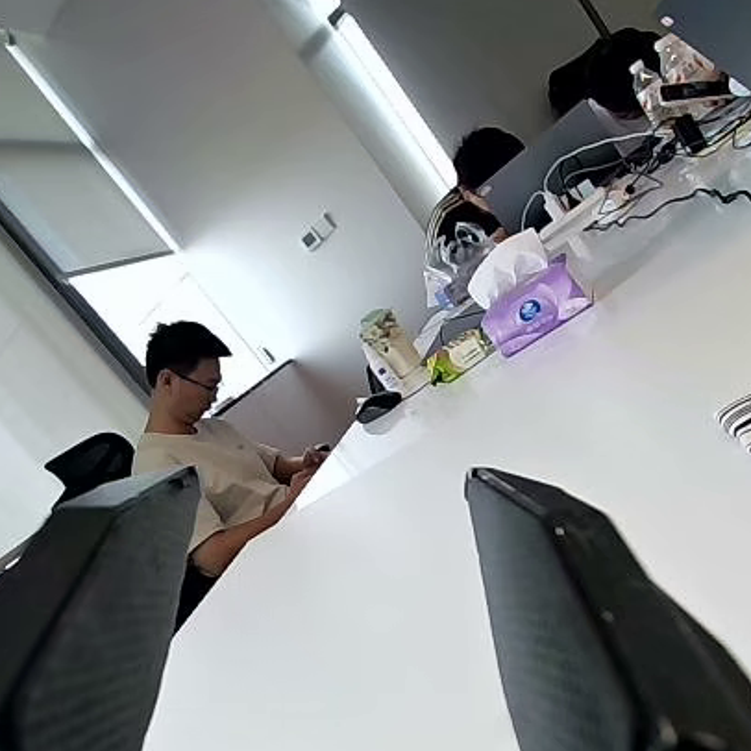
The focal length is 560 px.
- depth to the tissue box at (528, 311) (m): 0.71
- the tissue box at (528, 311) real width (m): 0.07
